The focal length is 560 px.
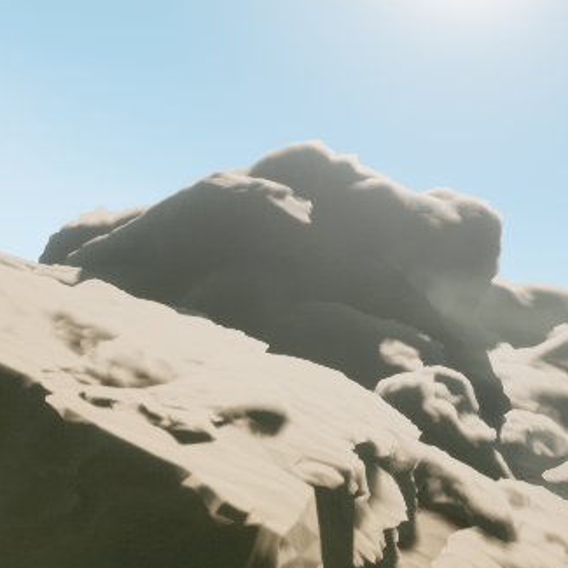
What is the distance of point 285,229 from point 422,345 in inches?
740

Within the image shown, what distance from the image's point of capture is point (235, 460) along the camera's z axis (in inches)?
748

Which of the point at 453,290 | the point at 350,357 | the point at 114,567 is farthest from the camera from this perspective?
the point at 453,290

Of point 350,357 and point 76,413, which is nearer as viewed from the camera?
point 76,413

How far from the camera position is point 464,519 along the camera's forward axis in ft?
92.8

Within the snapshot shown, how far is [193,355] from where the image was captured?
86.0 feet

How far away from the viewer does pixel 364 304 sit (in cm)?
6102

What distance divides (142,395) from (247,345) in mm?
15960

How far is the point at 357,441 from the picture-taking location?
23.9m

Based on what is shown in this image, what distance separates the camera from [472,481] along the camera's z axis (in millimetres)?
29963

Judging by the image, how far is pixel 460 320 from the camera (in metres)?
63.8

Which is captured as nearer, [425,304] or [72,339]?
[72,339]

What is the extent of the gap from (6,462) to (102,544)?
4937mm

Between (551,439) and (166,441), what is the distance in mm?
57891

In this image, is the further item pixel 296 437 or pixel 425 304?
pixel 425 304

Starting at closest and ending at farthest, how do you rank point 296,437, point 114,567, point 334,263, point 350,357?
point 114,567
point 296,437
point 350,357
point 334,263

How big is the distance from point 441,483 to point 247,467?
1522cm

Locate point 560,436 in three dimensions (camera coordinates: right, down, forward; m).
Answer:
(31.80, 17.31, 64.38)

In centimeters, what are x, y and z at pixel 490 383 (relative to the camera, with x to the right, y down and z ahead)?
(1989, 945, 5373)

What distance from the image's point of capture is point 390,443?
26997mm

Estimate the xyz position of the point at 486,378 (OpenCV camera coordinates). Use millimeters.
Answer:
(19818, 9068, 54424)

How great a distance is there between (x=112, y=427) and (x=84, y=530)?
2.91 meters

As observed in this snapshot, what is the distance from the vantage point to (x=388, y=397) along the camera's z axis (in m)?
38.8
